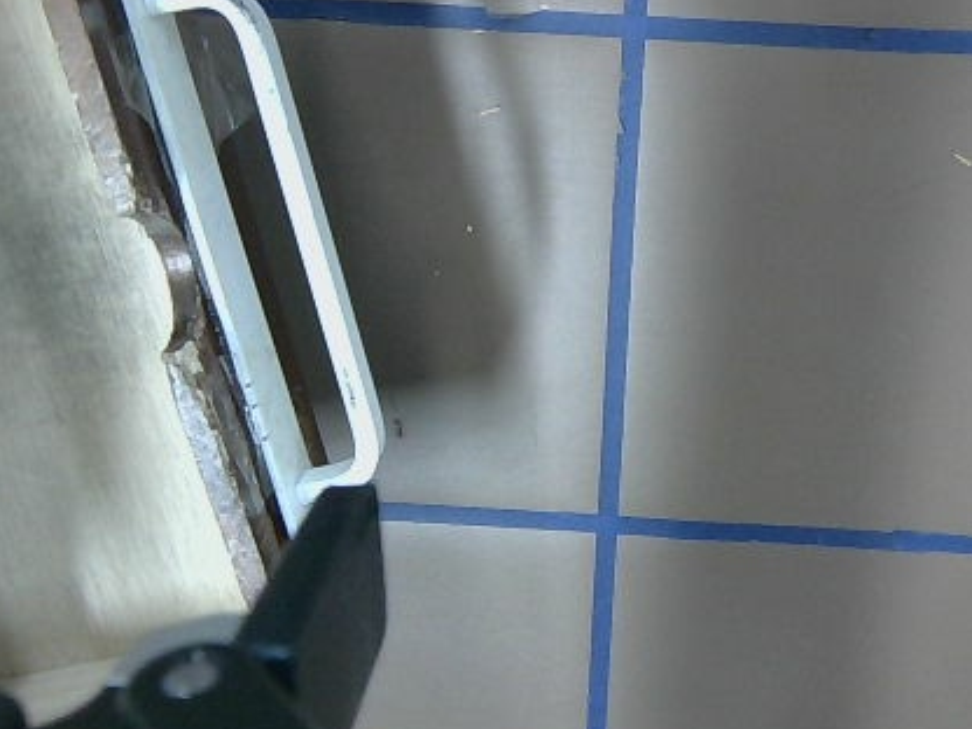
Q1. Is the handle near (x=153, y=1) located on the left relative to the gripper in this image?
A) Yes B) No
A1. A) Yes

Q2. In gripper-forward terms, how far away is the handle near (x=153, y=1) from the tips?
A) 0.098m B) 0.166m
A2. B) 0.166m

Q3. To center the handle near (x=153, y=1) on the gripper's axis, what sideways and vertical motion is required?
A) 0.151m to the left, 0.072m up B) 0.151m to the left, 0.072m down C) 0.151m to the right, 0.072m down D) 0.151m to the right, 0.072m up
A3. A) 0.151m to the left, 0.072m up

